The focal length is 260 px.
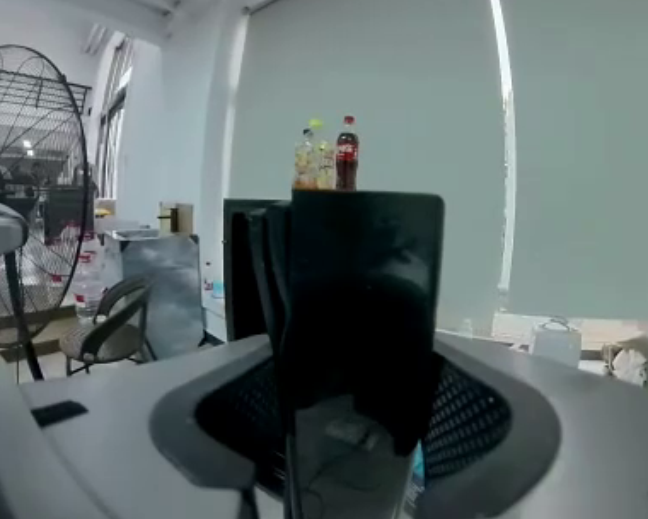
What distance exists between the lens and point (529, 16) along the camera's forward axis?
592 millimetres

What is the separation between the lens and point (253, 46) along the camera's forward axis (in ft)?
4.96

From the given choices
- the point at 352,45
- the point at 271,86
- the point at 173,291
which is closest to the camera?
the point at 352,45

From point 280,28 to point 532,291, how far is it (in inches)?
84.38

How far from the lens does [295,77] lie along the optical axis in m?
1.34

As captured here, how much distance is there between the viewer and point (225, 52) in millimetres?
1498

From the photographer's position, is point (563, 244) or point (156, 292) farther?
point (156, 292)

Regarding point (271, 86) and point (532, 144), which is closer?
point (532, 144)

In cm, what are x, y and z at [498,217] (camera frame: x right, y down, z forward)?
(70.9, -14.8, 90.4)

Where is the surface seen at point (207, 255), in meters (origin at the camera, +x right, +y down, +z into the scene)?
(-0.830, -0.012, 1.802)

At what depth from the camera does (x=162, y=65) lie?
77.43 inches

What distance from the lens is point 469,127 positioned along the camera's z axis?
887mm

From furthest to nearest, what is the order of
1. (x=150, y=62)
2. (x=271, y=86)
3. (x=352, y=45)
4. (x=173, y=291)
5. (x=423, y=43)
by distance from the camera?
(x=150, y=62), (x=173, y=291), (x=271, y=86), (x=352, y=45), (x=423, y=43)

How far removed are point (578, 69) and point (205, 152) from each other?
2.14m

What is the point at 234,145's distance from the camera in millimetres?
1742

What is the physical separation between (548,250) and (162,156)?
2.73 meters

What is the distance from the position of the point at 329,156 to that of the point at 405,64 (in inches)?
33.36

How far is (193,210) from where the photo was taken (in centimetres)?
173.7

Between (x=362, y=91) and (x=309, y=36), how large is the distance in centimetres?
59.6

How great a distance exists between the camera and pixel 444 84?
0.90 meters

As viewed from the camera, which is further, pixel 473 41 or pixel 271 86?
pixel 271 86

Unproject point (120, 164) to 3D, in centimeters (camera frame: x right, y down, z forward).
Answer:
(-272.3, -110.8, 284.2)

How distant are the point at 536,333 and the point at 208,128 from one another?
2188 mm
